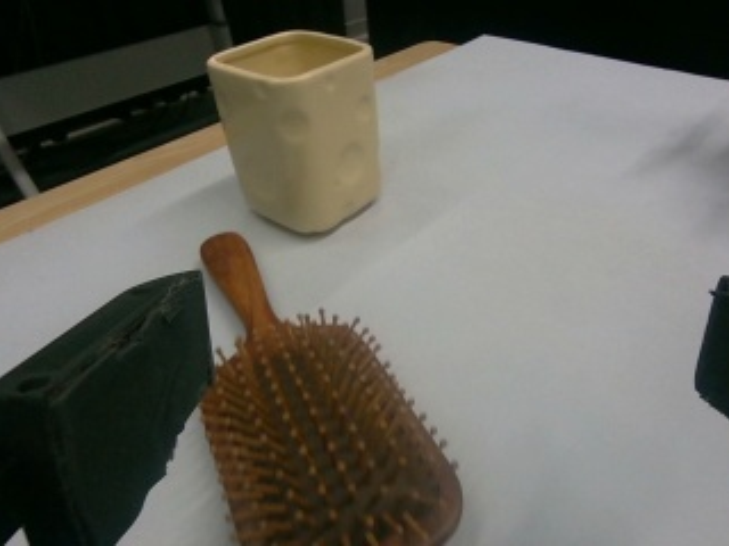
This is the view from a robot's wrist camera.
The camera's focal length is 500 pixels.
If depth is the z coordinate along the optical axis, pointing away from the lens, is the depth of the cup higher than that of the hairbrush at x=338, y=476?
yes
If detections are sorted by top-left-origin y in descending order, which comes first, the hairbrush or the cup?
the hairbrush
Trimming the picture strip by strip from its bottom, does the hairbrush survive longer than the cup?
no
